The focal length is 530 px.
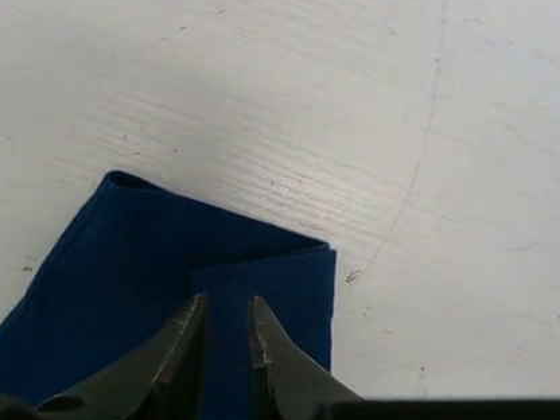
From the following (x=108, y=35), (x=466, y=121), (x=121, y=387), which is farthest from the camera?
(x=466, y=121)

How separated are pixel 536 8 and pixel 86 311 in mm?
206

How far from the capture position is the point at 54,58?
18.6cm

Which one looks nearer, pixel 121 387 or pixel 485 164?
pixel 121 387

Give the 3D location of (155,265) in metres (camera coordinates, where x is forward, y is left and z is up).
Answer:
(0.192, 0.046, -0.021)

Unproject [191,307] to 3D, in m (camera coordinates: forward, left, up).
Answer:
(0.133, 0.023, -0.025)

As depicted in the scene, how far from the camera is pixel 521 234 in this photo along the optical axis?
0.715 feet

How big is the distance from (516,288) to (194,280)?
0.13m

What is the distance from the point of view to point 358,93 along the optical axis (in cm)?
20.4

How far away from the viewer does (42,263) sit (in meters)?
0.19

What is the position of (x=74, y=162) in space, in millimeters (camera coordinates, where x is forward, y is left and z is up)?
(189, 75, 17)

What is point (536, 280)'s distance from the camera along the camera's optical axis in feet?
0.72

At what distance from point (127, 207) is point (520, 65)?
16.0 centimetres

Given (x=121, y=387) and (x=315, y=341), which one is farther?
(x=315, y=341)

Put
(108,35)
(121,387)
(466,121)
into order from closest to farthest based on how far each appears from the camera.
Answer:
(121,387), (108,35), (466,121)

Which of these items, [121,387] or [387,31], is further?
[387,31]

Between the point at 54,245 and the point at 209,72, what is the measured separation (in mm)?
85

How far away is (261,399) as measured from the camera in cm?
8.2

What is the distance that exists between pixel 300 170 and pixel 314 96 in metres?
0.03

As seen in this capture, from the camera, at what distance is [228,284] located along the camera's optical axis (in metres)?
0.19

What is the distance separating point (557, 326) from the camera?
223 millimetres

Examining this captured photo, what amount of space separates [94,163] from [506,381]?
0.618 feet

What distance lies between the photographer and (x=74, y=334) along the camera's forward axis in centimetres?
19.0
